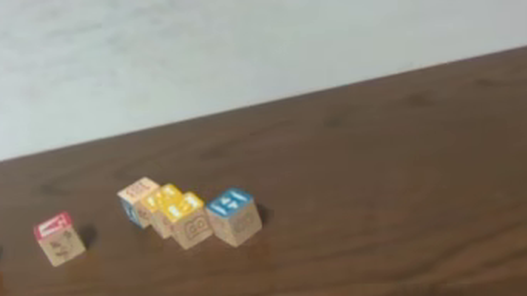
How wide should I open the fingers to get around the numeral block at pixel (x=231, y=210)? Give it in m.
0.041
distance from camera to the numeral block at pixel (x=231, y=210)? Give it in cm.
38.1
